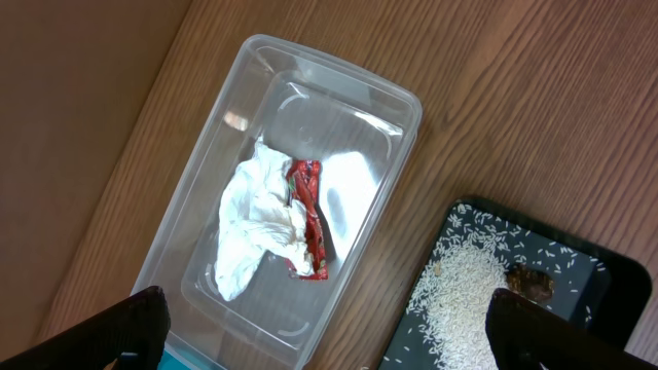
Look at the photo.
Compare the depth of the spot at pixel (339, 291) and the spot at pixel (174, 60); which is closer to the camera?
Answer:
The spot at pixel (339, 291) is nearer the lens.
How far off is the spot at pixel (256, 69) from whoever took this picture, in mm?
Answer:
Looks like 357 mm.
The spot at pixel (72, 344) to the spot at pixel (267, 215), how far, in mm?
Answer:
Around 310 mm.
